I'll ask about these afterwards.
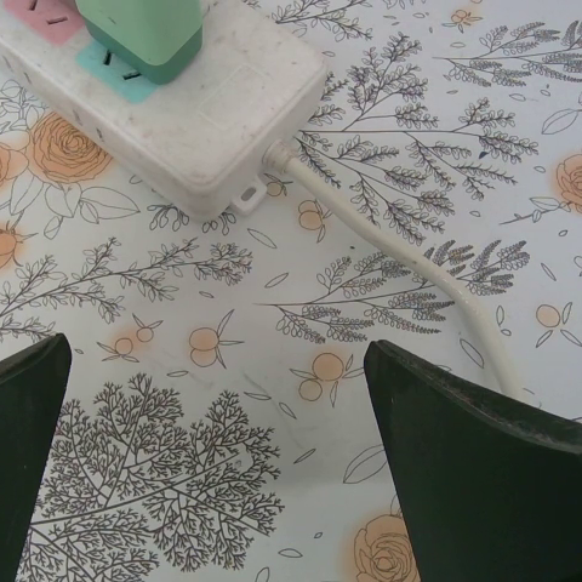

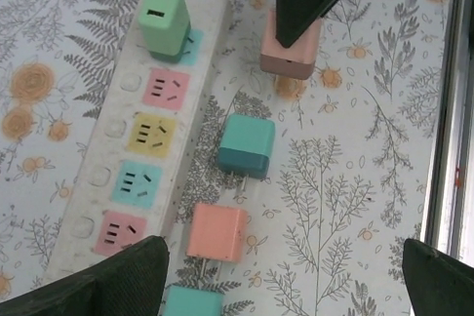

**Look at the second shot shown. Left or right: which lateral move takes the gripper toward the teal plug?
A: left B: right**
A

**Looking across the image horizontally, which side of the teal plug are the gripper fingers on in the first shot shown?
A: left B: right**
B

